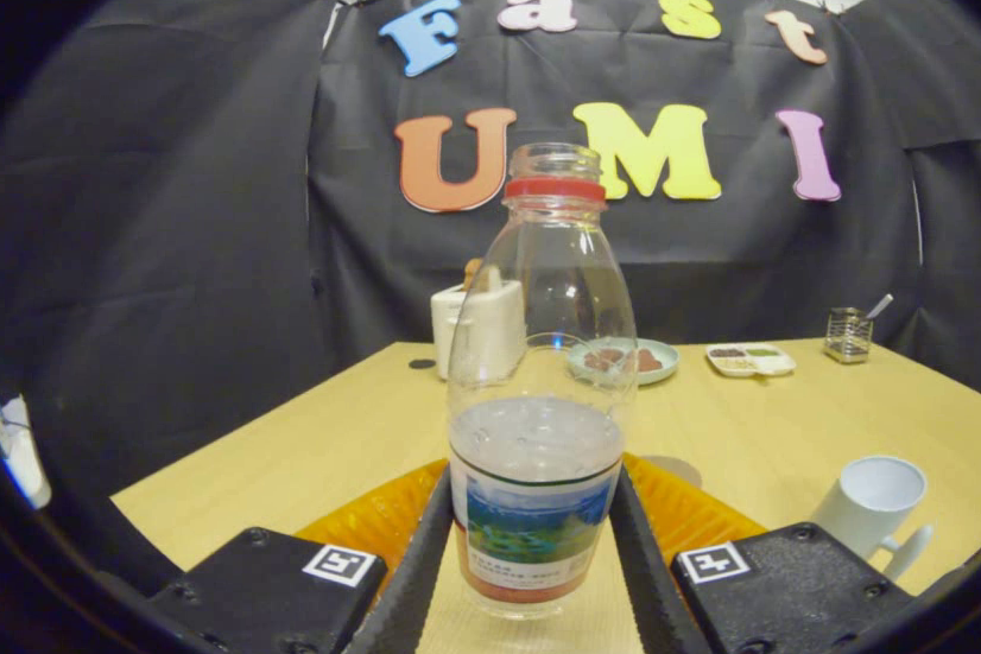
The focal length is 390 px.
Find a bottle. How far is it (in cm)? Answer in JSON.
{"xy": [542, 347], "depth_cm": 9.9}
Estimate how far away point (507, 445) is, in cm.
9.8
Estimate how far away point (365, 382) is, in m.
0.571
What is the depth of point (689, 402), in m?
0.477
